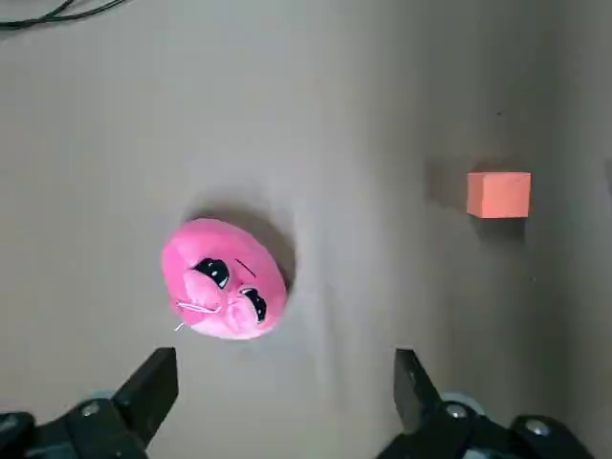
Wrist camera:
With the gripper as reference, the orange foam square block near <498, 195> sits to the right.
The distance separating the pink plush near <224, 279> from the fingertips is 30.2 cm.
The orange foam square block near <498, 195> lies ahead of the gripper tips, along the gripper axis, by 36.1 cm.
To line up on the orange foam square block near <498, 195>, the camera view shows the gripper should go up.
